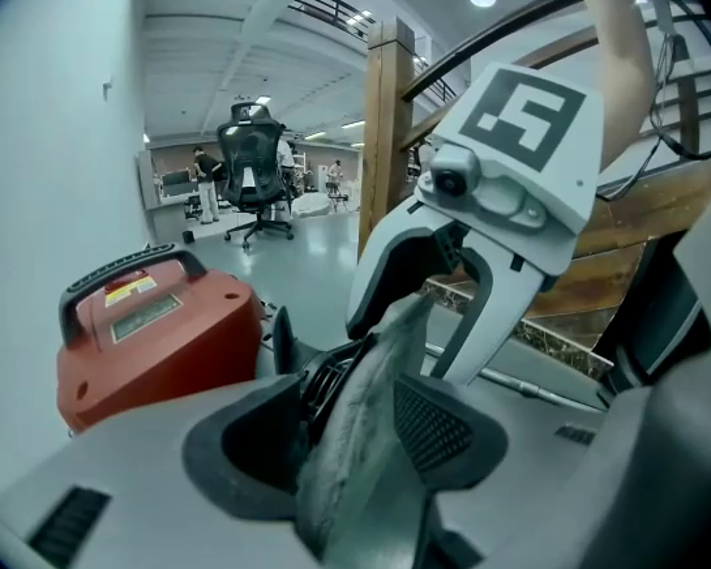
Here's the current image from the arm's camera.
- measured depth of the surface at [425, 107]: 10.7 ft
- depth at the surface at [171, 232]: 5.3 ft
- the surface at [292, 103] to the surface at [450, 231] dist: 18.0 ft
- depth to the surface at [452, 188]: 0.4 ft
